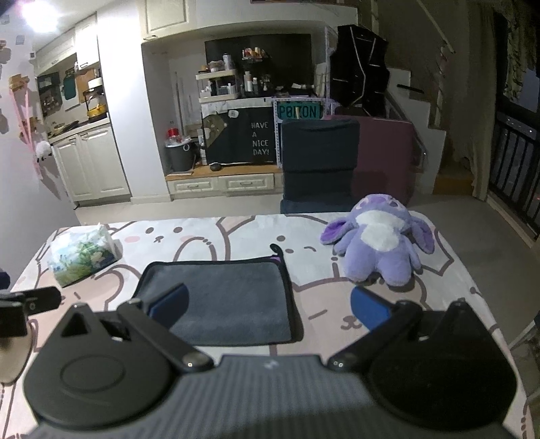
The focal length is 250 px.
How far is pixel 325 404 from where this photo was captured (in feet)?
0.136

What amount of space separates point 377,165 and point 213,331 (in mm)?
1802

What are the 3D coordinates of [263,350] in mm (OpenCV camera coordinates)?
(-10, 183, 351)

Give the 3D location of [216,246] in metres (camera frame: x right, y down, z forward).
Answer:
(-0.121, 0.039, 0.552)

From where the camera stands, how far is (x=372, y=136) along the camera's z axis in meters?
1.656

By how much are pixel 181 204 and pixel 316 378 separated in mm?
2323

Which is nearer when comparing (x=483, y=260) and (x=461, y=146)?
(x=483, y=260)

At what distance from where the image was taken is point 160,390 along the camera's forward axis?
0.140ft

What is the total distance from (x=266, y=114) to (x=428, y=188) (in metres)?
1.725

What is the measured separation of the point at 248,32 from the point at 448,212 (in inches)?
95.22

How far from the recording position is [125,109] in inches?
67.80

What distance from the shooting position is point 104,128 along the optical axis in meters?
1.823

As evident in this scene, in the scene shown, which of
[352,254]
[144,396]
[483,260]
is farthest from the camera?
[483,260]

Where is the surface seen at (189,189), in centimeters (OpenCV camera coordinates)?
(-74.2, -36.5, 221.2)

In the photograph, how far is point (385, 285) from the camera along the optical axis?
43.2cm

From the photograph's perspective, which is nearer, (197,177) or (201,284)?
(201,284)

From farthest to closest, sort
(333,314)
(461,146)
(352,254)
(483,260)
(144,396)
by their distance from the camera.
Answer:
(461,146) > (483,260) > (352,254) > (333,314) > (144,396)

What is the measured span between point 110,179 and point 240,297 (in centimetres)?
243.0

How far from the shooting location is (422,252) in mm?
491

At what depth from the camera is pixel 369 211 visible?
49.1 cm

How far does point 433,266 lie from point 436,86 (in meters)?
2.035

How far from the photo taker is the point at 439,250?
49.3 cm
